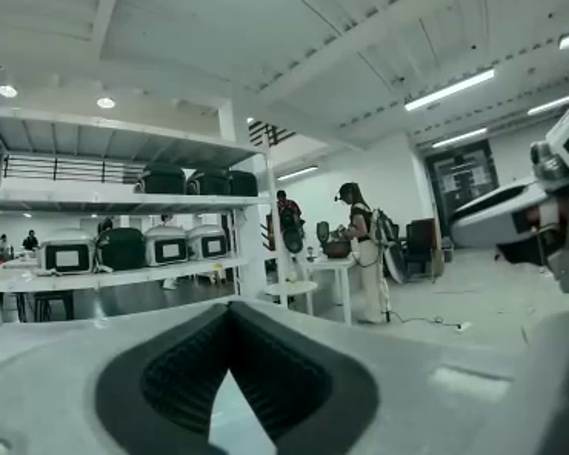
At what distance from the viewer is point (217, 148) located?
160.8cm

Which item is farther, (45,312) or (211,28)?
(45,312)

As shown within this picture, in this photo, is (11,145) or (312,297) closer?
(11,145)

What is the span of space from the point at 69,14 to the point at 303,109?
10.259 feet

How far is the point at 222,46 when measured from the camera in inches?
66.81

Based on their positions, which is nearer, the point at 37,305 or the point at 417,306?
the point at 37,305

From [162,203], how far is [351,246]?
7.791 ft

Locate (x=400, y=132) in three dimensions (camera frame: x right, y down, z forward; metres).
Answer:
(2.608, -1.949, 4.765)

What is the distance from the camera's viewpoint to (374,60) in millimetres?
2323

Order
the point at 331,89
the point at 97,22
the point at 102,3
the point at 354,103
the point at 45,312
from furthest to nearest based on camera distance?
the point at 354,103 → the point at 331,89 → the point at 45,312 → the point at 97,22 → the point at 102,3

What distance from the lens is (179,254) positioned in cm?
144.4

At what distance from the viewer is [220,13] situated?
1.319 m

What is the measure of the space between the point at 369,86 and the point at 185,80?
8.127 ft

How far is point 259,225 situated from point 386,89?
9.031 feet

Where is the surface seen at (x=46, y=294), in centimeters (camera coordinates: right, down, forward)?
(-214.6, 75.0, 147.3)

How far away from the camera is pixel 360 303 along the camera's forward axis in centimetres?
334.9

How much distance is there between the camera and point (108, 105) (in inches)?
110.25

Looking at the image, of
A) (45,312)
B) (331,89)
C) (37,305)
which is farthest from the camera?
(331,89)

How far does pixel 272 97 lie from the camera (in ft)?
8.374

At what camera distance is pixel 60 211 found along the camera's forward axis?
109.7 centimetres

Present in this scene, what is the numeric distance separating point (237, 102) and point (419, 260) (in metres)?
3.975

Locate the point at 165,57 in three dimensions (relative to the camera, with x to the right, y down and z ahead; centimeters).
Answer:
(-104.9, -158.7, 161.2)

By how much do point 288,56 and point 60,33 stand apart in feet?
7.074
